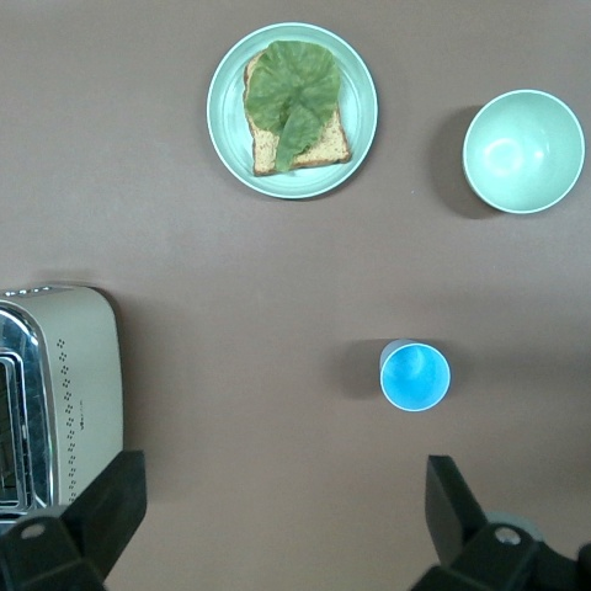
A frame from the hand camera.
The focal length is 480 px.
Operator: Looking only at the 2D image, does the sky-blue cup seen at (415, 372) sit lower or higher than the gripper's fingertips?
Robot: In the 2D image, the sky-blue cup seen at (415, 372) appears higher than the gripper's fingertips.
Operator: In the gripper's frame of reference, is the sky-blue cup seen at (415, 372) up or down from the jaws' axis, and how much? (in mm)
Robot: In the gripper frame, the vertical correction needed to align with the sky-blue cup seen at (415, 372) is 64 mm down.
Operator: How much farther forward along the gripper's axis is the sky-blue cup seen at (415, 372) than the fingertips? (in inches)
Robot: In the pointing direction, the distance still to close between the jaws and the sky-blue cup seen at (415, 372) is 16.7 in.
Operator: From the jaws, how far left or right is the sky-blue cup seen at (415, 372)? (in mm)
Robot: Centering the tool tip on the sky-blue cup seen at (415, 372) calls for a sideways translation of 132 mm right.
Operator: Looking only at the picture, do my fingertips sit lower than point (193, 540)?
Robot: No.
